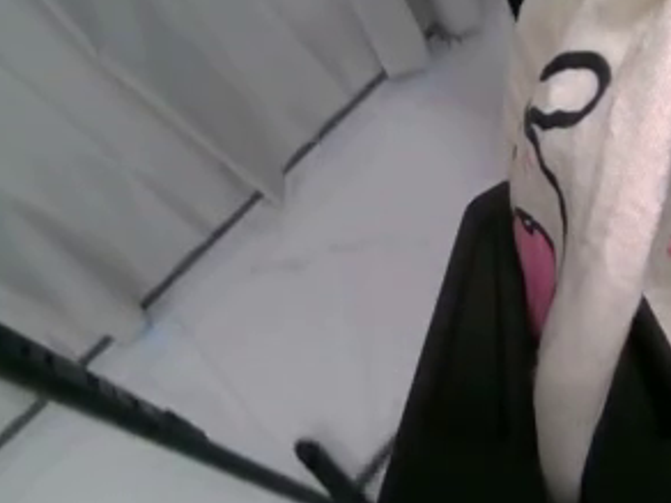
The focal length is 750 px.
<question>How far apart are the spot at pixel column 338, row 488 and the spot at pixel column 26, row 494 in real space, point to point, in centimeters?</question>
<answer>approx. 65.2 centimeters</answer>
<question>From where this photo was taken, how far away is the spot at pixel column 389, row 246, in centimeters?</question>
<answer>approx. 143.8 centimeters</answer>
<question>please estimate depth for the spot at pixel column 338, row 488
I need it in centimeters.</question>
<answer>approx. 120.7 centimeters</answer>
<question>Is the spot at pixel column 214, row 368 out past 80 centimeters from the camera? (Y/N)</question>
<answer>Y</answer>
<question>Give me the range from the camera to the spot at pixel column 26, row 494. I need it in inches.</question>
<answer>approx. 59.4 inches</answer>
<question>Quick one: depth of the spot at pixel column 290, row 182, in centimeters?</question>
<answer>approx. 163.3 centimeters</answer>
